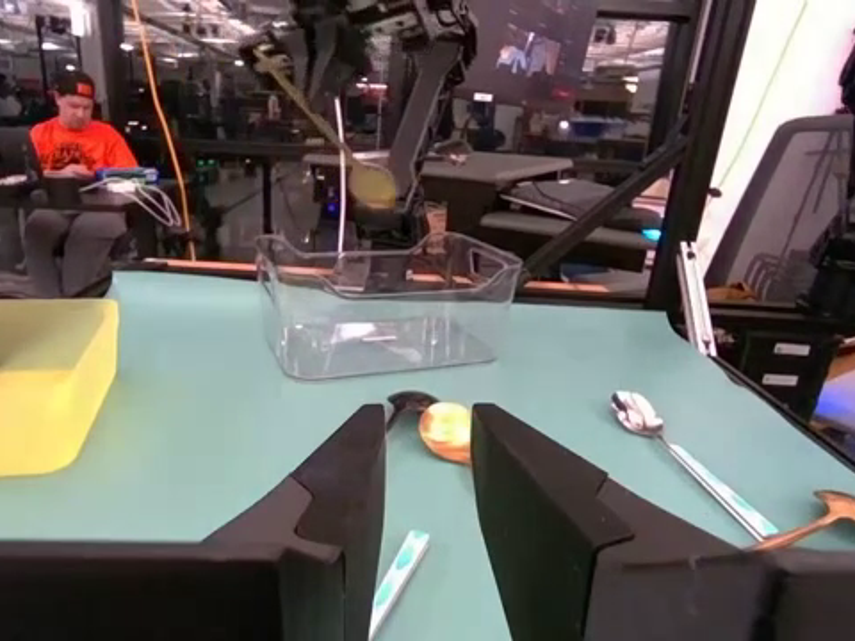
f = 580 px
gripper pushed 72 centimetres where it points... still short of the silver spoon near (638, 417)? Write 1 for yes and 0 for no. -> 0
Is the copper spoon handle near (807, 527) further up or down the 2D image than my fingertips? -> Down.
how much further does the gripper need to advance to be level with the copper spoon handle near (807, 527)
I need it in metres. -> 0.194 metres.
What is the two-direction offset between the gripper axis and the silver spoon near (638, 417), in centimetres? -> 21.2 centimetres right, 18.0 centimetres down.
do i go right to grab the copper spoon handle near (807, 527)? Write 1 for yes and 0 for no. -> 1
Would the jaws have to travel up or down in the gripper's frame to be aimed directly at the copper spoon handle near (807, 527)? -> Down.
